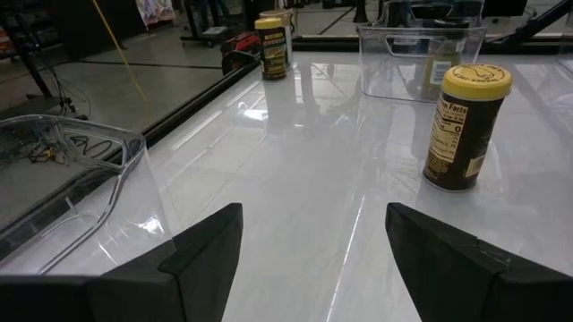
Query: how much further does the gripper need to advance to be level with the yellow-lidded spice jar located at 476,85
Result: About 129 mm.
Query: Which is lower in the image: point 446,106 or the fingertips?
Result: The fingertips are lower in the image.
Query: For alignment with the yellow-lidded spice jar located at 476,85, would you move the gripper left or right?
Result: Going by the photo, right.
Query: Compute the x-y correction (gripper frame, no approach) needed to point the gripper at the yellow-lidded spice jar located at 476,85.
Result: You'd move 132 mm to the right and 37 mm up.
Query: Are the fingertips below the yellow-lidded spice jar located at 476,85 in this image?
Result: Yes.
